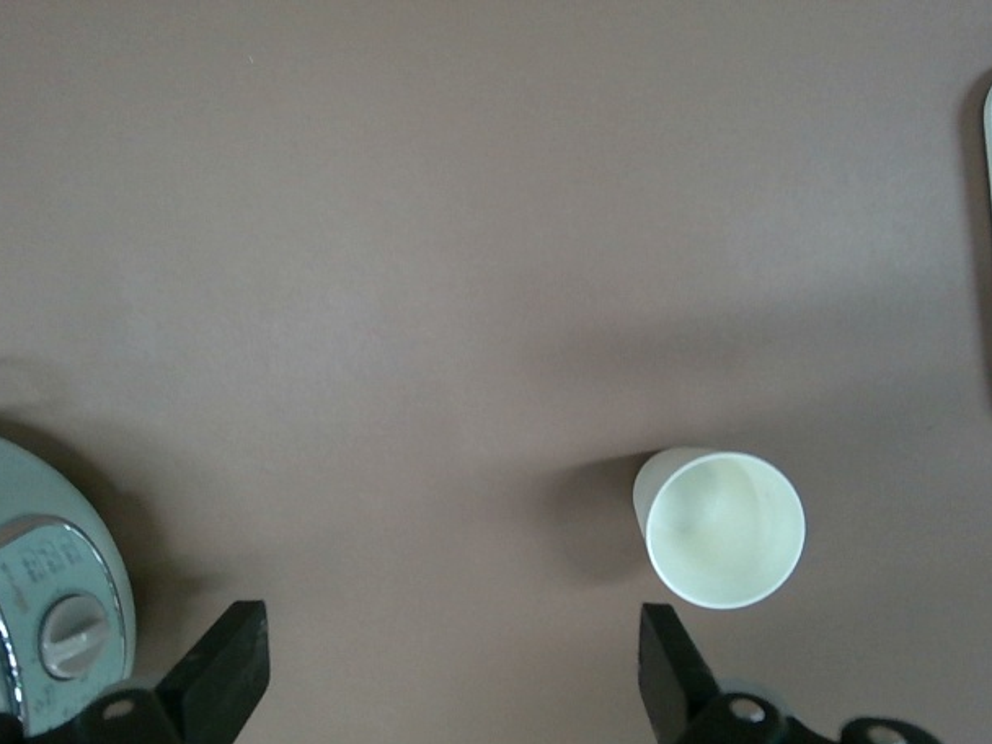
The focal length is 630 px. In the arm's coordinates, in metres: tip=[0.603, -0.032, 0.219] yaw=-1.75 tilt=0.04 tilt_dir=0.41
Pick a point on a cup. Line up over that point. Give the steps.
Cup: at (718, 513)
Spot straight below the gripper: (485, 479)
Gap right in the image ≈ 0.141 m
Gap up in the image ≈ -0.022 m
Image right, in the arm's axes = (cos(yaw), sin(yaw)) = (cos(-1.75), sin(-1.75)) = (-0.178, -0.984)
Image up, in the arm's axes = (-sin(yaw), cos(yaw)) = (0.984, -0.178)
Move = gap right × image right + gap up × image up = 0.141 × (-0.178, -0.984) + (-0.022) × (0.984, -0.178) = (-0.047, -0.135) m
New position = tip + move = (0.603, -0.032) + (-0.047, -0.135) = (0.556, -0.167) m
Distance to move = √((-0.047)² + (-0.135)²) = 0.143 m
Already lined up (within 0.02 m)? 0.143 ≥ 0.02, so no
